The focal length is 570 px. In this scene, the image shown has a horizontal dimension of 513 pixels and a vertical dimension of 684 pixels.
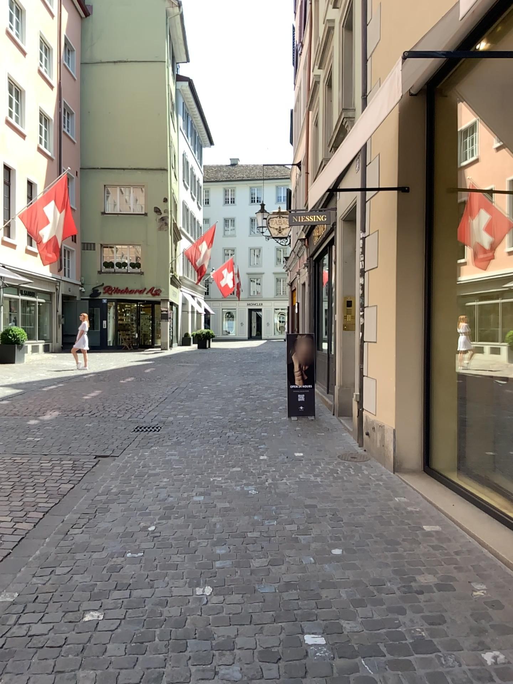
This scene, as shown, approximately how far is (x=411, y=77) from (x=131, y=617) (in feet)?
9.28

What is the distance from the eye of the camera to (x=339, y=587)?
2930mm

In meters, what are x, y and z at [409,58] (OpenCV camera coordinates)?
(0.69, -1.29, 2.61)

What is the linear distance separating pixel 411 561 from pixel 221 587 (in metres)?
1.10

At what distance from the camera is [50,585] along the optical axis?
3023 millimetres

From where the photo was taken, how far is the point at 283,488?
460 centimetres

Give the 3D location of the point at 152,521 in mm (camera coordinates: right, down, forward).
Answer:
(-728, 1252, 3949)

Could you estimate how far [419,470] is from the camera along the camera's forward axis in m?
4.80

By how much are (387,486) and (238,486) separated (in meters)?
1.21

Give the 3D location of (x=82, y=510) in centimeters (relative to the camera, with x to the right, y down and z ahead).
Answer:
(-128, 124, 417)

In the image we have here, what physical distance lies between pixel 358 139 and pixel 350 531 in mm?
2428

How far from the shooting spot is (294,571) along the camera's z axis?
312 cm

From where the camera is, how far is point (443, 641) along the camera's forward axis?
96.0 inches

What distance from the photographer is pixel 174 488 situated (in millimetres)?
4641

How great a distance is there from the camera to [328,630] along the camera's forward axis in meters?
2.53

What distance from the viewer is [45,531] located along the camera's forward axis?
3773mm
